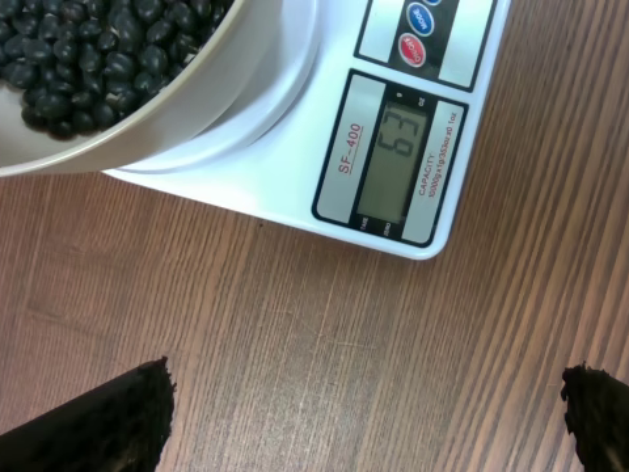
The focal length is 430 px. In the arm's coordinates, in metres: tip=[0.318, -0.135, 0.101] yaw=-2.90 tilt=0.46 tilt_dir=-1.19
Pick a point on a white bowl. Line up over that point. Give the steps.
White bowl: at (4, 150)
Where the gripper would land: (393, 307)
Offset right in the image ~ -0.134 m
Offset up in the image ~ 0.062 m
Image right, in the arm's axes = (cos(yaw), sin(yaw)) = (cos(-2.90), sin(-2.90)) = (-0.971, -0.239)
Image up, in the arm's axes = (-sin(yaw), cos(yaw)) = (0.239, -0.971)
Move = offset right * image right + offset up * image up = -0.134 * (-0.971, -0.239) + 0.062 * (0.239, -0.971) = (0.145, -0.028) m
Goal = tip + move = (0.318, -0.135) + (0.145, -0.028) = (0.463, -0.163) m
Length of the move = sqrt(0.145**2 + (-0.028)**2) = 0.148 m
Lined up before moving (within 0.02 m)? 0.148 >= 0.02, so no
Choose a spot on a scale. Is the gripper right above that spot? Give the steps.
Scale: at (333, 155)
Where the gripper would land: (393, 307)
Offset right in the image ~ -0.026 m
Offset up in the image ~ 0.069 m
Image right, in the arm's axes = (cos(yaw), sin(yaw)) = (cos(-2.90), sin(-2.90)) = (-0.971, -0.239)
Image up, in the arm's axes = (-sin(yaw), cos(yaw)) = (0.239, -0.971)
Move = offset right * image right + offset up * image up = -0.026 * (-0.971, -0.239) + 0.069 * (0.239, -0.971) = (0.042, -0.061) m
Goal = tip + move = (0.318, -0.135) + (0.042, -0.061) = (0.360, -0.196) m
Length of the move = sqrt(0.042**2 + (-0.061)**2) = 0.074 m
Lined up (within 0.02 m)? 0.074 >= 0.02, so no
